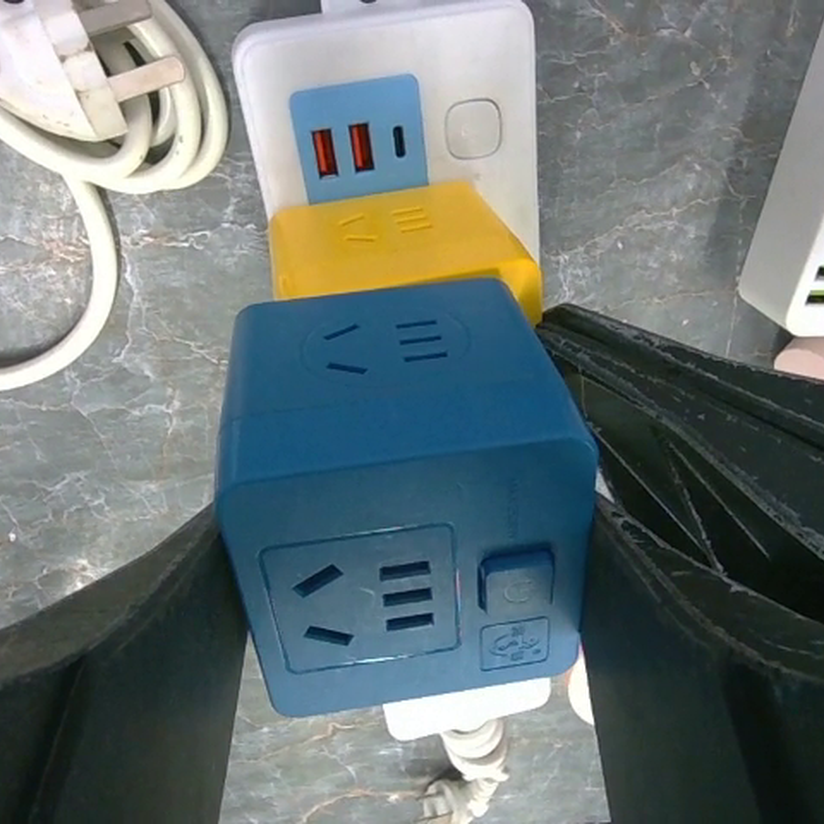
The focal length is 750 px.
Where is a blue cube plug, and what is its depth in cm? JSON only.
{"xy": [405, 447], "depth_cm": 11.0}
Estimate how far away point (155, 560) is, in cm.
10.6
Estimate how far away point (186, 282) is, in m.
0.240
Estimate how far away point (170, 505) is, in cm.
28.7
